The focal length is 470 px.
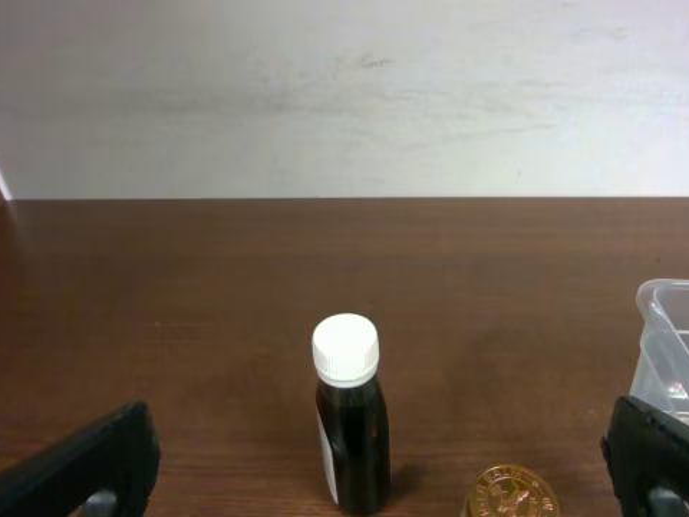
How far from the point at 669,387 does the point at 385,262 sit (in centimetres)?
29.6

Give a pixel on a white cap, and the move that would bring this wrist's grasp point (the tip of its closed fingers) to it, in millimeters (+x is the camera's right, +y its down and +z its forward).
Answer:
(346, 349), offset (-6, 6, 109)

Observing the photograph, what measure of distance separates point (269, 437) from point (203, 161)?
0.43m

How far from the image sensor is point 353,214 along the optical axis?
0.59 meters

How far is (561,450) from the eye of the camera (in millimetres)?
272

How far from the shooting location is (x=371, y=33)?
0.53 m

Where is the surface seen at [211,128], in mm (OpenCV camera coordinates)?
(-166, -164, 604)

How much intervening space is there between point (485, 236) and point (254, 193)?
0.31m

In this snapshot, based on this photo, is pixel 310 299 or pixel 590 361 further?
pixel 310 299

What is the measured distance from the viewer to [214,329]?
404mm

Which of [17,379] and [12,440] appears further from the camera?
[17,379]

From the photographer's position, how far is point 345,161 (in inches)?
23.85

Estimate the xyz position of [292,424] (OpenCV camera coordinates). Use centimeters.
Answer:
(-3.4, 10.8, 30.8)

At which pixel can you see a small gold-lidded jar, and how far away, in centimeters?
(510,493), 19.9 centimeters

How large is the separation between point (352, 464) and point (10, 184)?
2.221ft

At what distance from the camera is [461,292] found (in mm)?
425

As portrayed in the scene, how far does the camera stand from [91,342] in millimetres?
400

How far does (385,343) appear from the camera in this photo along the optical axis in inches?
14.60

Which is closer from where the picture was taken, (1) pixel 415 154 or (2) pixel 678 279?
(2) pixel 678 279
